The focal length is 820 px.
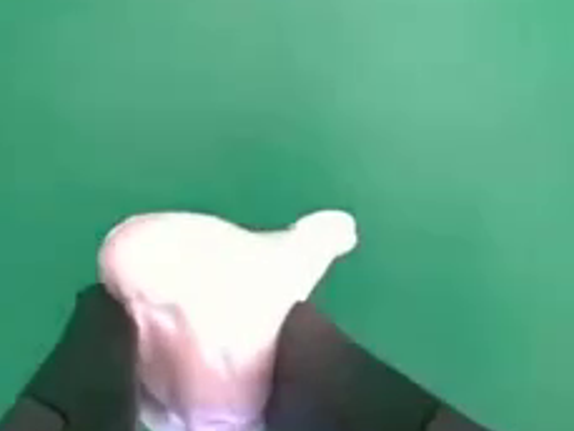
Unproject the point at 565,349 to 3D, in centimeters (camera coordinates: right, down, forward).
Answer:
(5.9, 2.9, 19.1)

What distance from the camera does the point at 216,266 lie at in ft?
0.33

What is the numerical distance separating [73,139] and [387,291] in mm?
78

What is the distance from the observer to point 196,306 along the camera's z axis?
9.7cm

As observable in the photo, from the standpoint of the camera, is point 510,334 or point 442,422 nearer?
point 442,422

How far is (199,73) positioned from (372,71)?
0.04m

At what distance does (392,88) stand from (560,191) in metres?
0.04

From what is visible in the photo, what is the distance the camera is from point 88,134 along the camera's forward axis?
0.18 meters

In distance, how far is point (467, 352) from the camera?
190mm

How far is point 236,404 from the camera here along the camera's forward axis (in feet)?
0.32

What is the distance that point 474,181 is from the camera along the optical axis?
0.613 feet

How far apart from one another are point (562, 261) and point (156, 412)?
0.386 feet

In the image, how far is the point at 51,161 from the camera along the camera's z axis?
7.09 inches

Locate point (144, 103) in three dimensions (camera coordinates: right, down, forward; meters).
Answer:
(-0.033, -0.025, 0.181)

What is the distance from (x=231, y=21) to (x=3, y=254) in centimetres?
7.5

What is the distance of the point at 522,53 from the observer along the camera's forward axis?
7.30 inches

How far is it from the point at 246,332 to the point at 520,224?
0.347 ft

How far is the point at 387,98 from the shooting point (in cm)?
18.4

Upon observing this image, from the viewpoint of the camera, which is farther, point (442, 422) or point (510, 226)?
point (510, 226)

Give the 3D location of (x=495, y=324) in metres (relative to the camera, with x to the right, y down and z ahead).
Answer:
(0.044, 0.024, 0.190)
